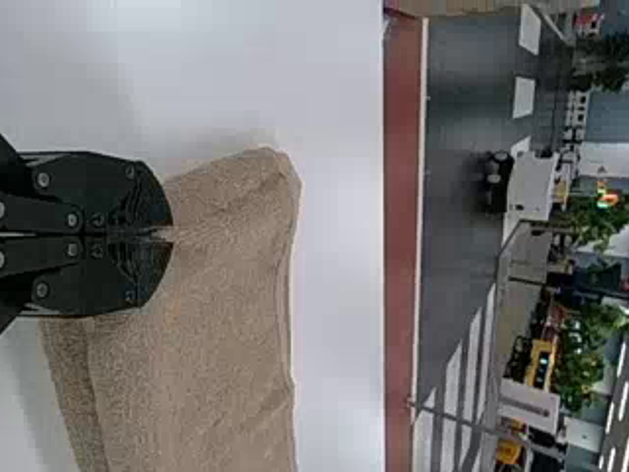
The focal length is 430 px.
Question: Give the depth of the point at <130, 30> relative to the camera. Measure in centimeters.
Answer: approx. 22.5 cm

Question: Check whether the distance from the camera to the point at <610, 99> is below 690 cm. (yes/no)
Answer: no

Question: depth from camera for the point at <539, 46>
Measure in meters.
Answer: approx. 7.276 m

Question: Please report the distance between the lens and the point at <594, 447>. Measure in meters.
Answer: approx. 11.026 m

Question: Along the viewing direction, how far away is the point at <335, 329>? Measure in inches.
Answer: approx. 18.3 in

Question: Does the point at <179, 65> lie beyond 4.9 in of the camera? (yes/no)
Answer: yes

